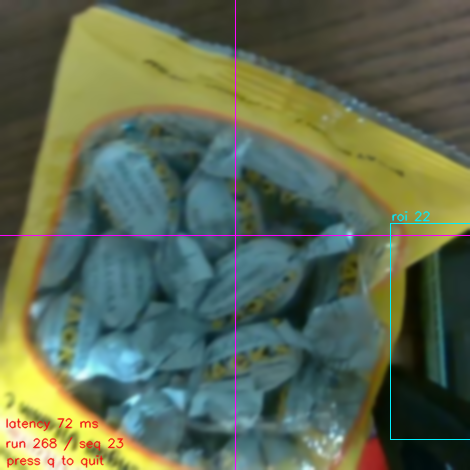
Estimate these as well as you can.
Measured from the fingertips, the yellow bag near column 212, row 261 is 29 mm away.
